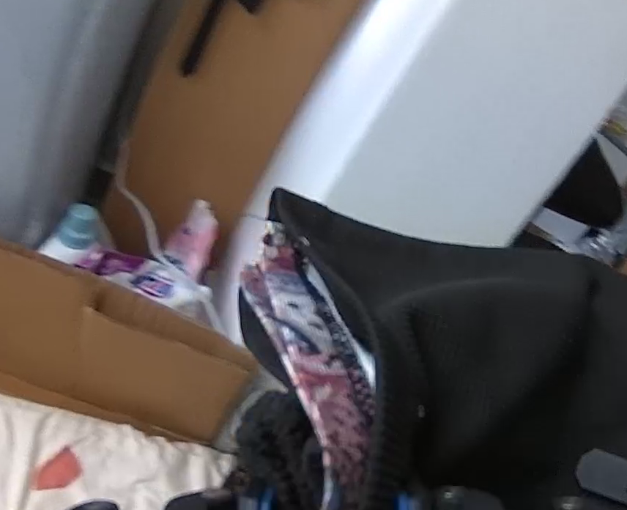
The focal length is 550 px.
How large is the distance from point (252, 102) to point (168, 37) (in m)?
0.173

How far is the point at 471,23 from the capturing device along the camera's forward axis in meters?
0.506

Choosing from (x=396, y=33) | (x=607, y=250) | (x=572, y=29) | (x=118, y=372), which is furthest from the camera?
(x=607, y=250)

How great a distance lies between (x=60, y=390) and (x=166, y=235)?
0.341 meters

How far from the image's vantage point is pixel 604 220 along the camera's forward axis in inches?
43.94

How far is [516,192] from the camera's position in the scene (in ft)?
2.022

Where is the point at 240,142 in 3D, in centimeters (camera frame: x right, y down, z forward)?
(-11.8, -18.6, 86.2)

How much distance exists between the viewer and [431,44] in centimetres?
51.9

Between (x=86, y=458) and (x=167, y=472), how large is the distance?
0.114 m

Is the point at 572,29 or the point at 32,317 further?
the point at 32,317

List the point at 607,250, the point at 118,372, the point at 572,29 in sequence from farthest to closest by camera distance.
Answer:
the point at 607,250 > the point at 118,372 > the point at 572,29

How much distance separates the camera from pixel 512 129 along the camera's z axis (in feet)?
1.882

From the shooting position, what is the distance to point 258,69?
801 mm

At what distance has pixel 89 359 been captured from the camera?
67.2cm

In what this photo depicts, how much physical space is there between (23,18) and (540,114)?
0.602 meters

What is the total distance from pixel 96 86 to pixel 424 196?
46.4cm

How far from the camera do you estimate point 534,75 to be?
538 millimetres

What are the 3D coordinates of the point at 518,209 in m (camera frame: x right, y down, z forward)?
(0.250, -0.062, 0.628)

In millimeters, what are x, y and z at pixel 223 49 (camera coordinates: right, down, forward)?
(-138, -321, 782)

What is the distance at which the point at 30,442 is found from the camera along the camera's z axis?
0.609 m

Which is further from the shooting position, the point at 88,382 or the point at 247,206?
the point at 247,206

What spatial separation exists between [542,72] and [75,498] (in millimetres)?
753

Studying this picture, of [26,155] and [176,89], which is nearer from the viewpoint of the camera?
[26,155]
